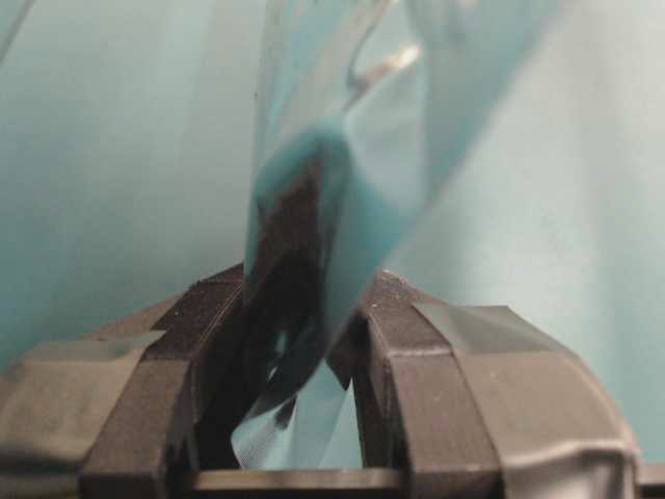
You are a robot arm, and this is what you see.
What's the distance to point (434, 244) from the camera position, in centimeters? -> About 19 cm
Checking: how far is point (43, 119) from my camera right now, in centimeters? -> About 19 cm
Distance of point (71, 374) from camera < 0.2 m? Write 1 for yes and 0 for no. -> 1
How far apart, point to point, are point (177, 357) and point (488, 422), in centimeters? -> About 4 cm
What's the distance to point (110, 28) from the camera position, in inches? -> About 8 in
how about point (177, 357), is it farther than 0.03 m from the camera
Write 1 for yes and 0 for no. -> 1
